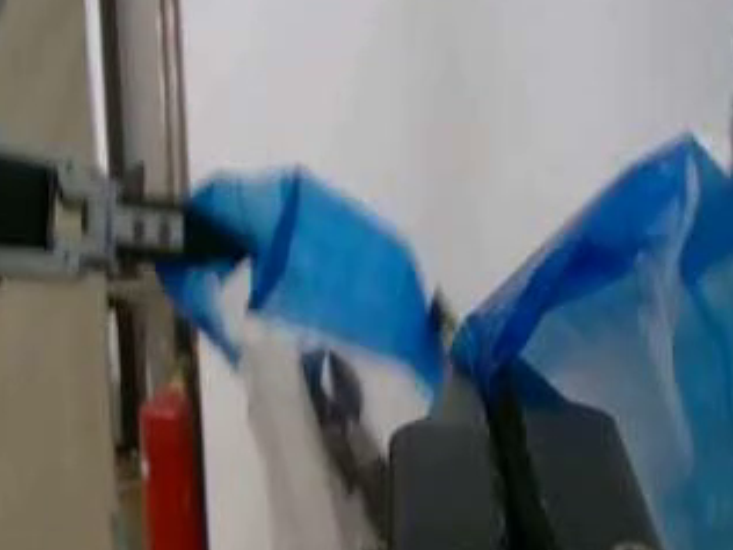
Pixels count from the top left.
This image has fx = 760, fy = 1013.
Input: Check whether the distance from the camera to the spot at (59, 70) is below 5 m. Reply YES or NO.
Output: YES.
Input: Check whether the distance from the camera to the spot at (28, 465) is below 3 m. Reply YES or NO.
Output: YES.
Input: Check whether the distance from the camera to the spot at (214, 425) is below 2 m. Reply YES or NO.
Output: YES.
Input: Check whether the distance from the camera to the spot at (61, 323) is below 1 m. Reply YES or NO.
Output: NO.
Input: Check whether the distance from the camera to the spot at (3, 219) is below 0.1 m. Reply YES or NO.
Output: NO.
Input: Check whether the distance from the camera to the spot at (24, 539) is below 0.82 m. Reply YES or NO.
Output: NO.
Input: How far off is the spot at (135, 133) from whoever took this picture in meters?
Output: 4.02
Input: Give an estimate of the distance between the spot at (28, 465) and the spot at (214, 425). Use meters.
Output: 1.29
